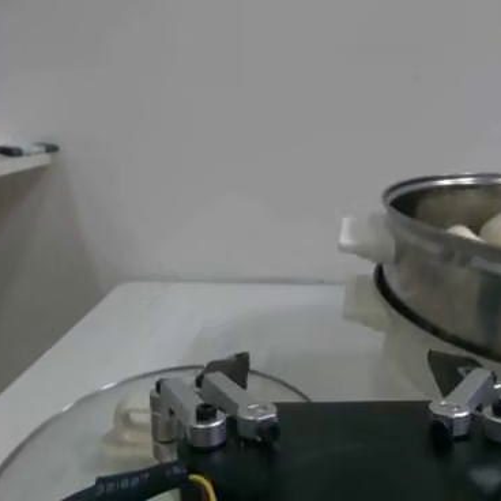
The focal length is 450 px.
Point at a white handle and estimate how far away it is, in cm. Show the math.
Location: (365, 240)
Edges: (339, 238), (392, 238)
Size in pixels = 392 - 339 = 53 px
True size: about 4.2 cm
Depth = focal length * true size / size in pixels = 450 * 4.2 / 53 = 35.7 cm
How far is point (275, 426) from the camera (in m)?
0.15
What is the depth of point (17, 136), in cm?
68.7
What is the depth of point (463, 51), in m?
0.62
